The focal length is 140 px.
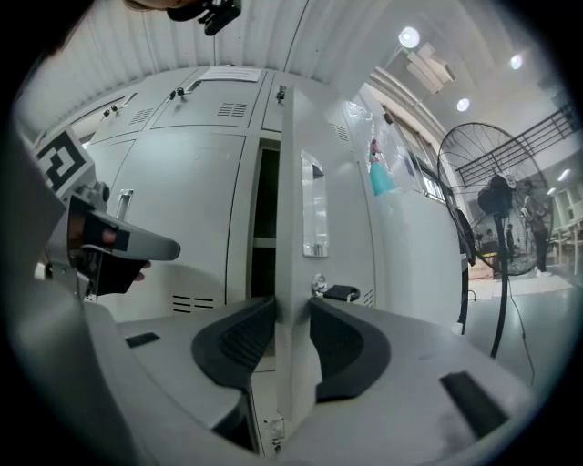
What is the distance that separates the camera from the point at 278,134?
27.8cm

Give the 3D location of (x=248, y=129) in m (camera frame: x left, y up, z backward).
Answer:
(0.102, 0.226, -0.260)

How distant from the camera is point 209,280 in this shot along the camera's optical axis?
181 millimetres

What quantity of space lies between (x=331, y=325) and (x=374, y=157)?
1.524 feet

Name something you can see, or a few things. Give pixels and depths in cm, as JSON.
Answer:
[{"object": "door", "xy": [291, 182], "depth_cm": 11.9}]

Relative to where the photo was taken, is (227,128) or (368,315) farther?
(227,128)

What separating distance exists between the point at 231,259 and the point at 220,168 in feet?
0.547

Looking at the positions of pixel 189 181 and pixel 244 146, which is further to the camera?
pixel 244 146

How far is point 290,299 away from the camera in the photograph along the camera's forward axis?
0.103 meters

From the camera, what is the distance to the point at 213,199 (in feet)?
0.688

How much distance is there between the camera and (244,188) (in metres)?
0.228

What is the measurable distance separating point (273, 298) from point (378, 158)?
47.5 centimetres

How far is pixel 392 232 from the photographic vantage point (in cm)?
28.5

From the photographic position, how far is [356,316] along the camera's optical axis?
6.7 centimetres

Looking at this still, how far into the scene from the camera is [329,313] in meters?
0.080

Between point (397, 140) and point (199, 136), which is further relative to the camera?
point (397, 140)

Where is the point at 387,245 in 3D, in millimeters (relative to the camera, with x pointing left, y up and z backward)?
(-223, -37, -288)

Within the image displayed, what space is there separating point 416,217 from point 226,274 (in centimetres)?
43.2
